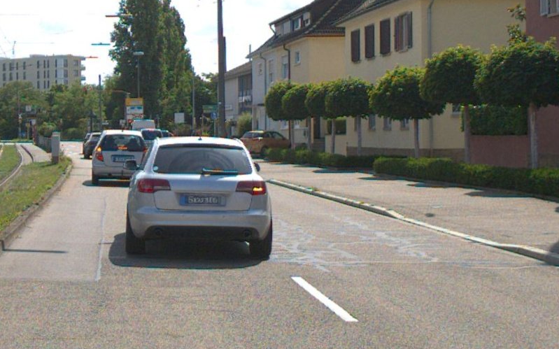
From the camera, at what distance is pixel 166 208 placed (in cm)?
1314

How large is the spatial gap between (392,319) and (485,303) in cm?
139

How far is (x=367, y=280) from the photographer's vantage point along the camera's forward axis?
12.3 m

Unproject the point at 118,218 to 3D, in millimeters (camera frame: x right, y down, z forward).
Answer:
(-2842, 749, 19833)

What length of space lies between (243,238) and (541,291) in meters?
3.53

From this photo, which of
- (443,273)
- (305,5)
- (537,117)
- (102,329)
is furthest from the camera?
(305,5)

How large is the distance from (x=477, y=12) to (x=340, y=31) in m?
20.3

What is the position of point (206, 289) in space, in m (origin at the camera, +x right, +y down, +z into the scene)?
(-0.72, 1.08, 11.16)

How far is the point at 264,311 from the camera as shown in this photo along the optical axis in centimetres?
991

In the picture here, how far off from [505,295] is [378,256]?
353 centimetres

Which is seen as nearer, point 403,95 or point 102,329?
point 102,329

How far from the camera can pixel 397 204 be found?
23.7m

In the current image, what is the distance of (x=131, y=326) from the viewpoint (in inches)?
353

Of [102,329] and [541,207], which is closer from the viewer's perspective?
[102,329]

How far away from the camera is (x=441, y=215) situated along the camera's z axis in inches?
845

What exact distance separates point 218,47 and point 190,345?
213 ft

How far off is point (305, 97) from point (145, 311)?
138 ft

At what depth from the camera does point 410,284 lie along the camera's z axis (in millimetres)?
11986

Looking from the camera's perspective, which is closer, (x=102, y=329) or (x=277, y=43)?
(x=102, y=329)

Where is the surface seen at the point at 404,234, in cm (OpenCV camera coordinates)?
(193, 89, 1814)

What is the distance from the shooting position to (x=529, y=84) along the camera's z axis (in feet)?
93.8

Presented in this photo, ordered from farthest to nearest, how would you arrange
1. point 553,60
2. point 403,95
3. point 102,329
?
1. point 403,95
2. point 553,60
3. point 102,329

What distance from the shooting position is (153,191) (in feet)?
43.4
